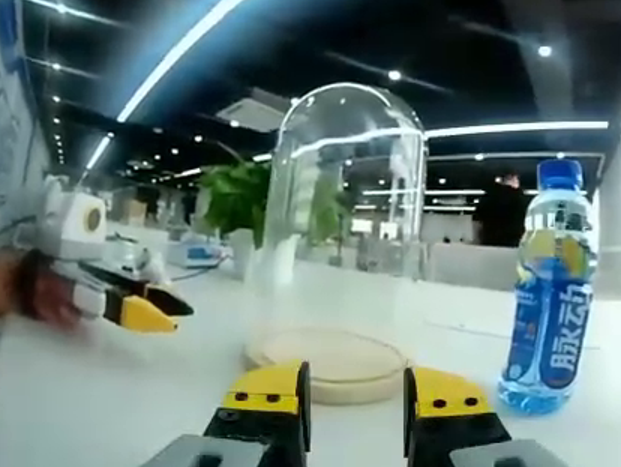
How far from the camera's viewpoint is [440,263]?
1.201 m

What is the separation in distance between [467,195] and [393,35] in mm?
2993

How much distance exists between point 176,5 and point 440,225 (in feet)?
15.657

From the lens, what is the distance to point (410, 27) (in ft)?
7.703

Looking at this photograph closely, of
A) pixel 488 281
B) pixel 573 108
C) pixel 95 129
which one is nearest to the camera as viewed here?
pixel 488 281

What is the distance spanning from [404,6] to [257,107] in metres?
2.343

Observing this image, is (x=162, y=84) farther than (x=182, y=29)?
Yes

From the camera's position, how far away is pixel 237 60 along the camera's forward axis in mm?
3172

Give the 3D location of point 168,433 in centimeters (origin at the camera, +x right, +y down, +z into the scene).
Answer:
(-8.9, 11.8, 14.8)

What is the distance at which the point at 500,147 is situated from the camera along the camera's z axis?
409.2 centimetres

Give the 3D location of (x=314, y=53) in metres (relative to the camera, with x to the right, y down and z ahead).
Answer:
(-0.012, -1.879, 2.952)

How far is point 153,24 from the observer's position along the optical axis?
2.476 m

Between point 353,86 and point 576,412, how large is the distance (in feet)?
1.143

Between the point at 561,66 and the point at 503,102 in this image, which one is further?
the point at 503,102

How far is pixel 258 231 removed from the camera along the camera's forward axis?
69.8 centimetres

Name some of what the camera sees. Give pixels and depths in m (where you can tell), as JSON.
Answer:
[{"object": "clear glass dome cover", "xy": [344, 218]}, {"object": "Mizone bottle", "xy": [551, 287], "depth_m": 0.181}]

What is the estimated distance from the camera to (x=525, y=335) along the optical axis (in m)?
0.195

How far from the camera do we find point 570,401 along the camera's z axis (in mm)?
174
